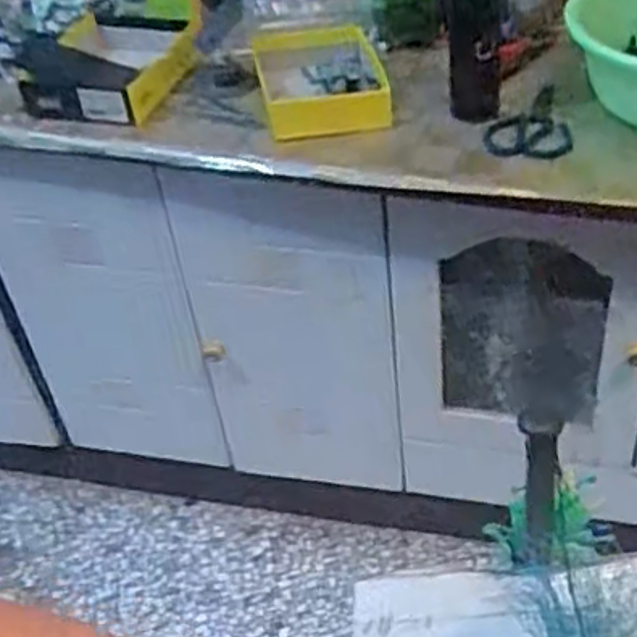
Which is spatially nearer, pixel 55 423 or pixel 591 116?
pixel 591 116

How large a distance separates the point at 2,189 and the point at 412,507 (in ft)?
2.49

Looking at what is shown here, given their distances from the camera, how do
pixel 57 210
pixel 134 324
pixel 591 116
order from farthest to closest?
1. pixel 134 324
2. pixel 57 210
3. pixel 591 116

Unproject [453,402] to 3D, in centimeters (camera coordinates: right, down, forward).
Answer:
(20.1, 12.5, 134.4)

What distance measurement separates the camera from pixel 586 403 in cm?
126.7

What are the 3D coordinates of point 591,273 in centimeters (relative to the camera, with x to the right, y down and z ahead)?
(33.6, -5.5, 112.1)

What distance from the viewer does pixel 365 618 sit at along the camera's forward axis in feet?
2.19

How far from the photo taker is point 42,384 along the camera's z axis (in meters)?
1.56

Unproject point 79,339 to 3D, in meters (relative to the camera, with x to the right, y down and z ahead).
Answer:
(-0.355, 0.040, 1.482)

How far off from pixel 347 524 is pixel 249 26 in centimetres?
78.0

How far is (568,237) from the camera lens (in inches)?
42.87

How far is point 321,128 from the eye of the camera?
1142mm

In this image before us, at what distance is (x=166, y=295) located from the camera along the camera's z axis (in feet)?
4.53

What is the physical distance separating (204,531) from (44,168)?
2.186 ft

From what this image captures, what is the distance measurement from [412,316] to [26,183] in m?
0.52

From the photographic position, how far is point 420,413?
1394 millimetres

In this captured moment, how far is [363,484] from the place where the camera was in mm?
1508

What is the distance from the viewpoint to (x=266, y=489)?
5.177 feet

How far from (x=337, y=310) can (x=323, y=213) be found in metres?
0.19

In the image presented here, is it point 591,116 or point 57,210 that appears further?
point 57,210

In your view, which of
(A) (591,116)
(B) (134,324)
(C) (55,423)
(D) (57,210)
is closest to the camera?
(A) (591,116)

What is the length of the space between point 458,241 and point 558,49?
34.9 cm
